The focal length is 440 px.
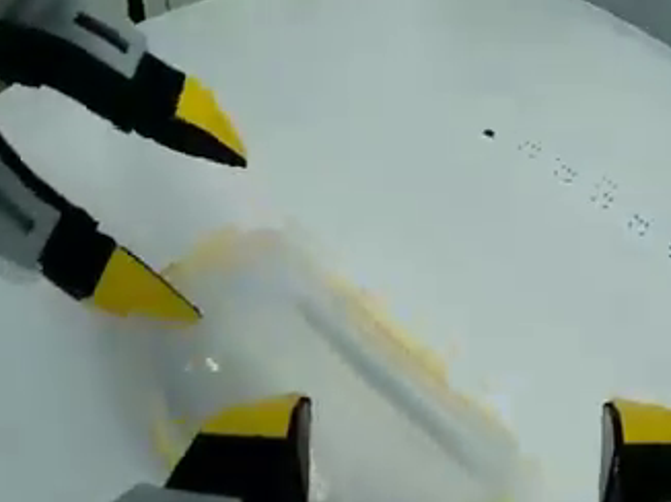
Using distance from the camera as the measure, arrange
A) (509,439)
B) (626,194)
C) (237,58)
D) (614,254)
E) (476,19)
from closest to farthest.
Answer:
(509,439) < (614,254) < (626,194) < (237,58) < (476,19)

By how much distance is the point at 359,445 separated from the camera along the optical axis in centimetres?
22.5

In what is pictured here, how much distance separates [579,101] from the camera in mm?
434

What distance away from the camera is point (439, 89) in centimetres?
43.2

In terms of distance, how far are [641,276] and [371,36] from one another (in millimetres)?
425

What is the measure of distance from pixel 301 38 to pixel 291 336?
391 mm

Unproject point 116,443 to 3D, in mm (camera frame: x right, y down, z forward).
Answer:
(-139, 117, 221)

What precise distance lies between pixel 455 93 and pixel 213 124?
1.081 ft

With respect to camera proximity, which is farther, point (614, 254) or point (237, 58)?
point (237, 58)

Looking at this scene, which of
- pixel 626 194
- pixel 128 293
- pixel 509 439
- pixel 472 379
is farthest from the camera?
pixel 626 194

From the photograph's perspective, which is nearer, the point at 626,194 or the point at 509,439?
the point at 509,439

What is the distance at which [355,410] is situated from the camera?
0.779 feet

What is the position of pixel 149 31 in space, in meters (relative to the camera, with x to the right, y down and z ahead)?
(-0.284, -0.289, 0.520)

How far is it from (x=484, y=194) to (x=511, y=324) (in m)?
0.120

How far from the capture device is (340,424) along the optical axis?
232 mm

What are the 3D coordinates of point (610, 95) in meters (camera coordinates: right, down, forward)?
(0.347, -0.199, 0.449)

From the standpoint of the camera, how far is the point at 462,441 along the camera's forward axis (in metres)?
0.222

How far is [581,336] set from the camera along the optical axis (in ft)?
0.841

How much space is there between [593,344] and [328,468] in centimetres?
18.9

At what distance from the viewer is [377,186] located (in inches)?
13.46

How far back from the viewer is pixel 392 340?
263 mm

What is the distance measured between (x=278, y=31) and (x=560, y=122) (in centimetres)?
36.8

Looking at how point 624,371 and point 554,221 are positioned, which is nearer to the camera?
point 624,371
